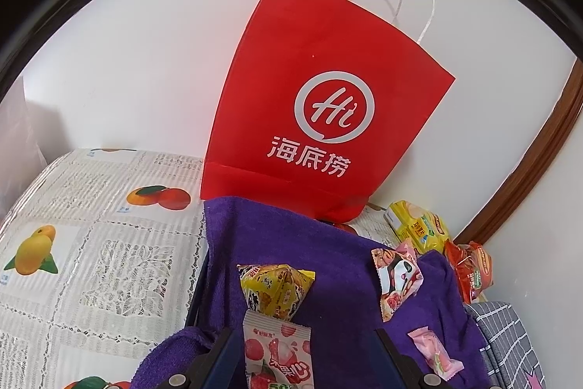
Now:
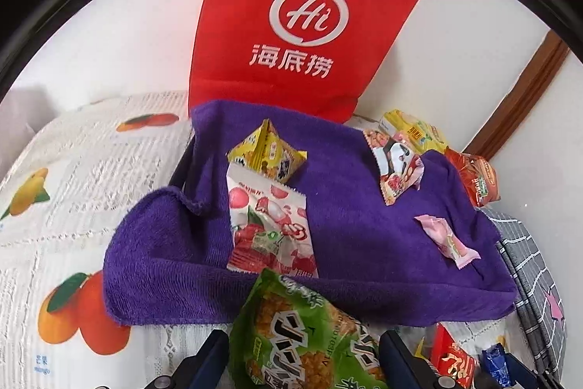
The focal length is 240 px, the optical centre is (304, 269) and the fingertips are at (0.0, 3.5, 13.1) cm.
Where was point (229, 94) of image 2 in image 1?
[243, 184]
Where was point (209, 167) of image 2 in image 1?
[221, 285]
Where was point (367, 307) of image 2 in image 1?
out of view
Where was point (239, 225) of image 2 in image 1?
[253, 372]
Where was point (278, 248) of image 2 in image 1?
out of view
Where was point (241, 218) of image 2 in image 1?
[255, 367]
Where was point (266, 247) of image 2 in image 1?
out of view
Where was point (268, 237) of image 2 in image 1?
out of view
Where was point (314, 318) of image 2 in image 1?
out of view
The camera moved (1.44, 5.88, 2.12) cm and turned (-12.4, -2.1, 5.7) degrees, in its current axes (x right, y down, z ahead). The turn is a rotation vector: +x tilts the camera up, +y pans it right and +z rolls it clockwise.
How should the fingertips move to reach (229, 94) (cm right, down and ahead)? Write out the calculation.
Same point in image 1: (243, 184)
Lens distortion: too large to triangulate
Depth ≈ 21.6 cm
Right of the camera ≈ -8.8 cm
Down from the camera ≈ -20.5 cm
Offset = (right, down, depth) − fingertips = (-8.8, -20.5, 21.6) − (0.0, 3.5, 13.1) = (-8.8, -24.0, 8.5) cm
If I closed now, would that point be between the fingertips? no
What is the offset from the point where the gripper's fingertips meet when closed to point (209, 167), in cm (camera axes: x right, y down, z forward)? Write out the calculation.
Same point in image 1: (221, 285)
Lens distortion: too large to triangulate
Depth ≈ 16.4 cm
Right of the camera ≈ -7.4 cm
Down from the camera ≈ -7.9 cm
Offset = (right, down, depth) − fingertips = (-7.4, -7.9, 16.4) − (0.0, 3.5, 13.1) = (-7.4, -11.4, 3.3) cm
If I closed now, would that point be between the fingertips? no
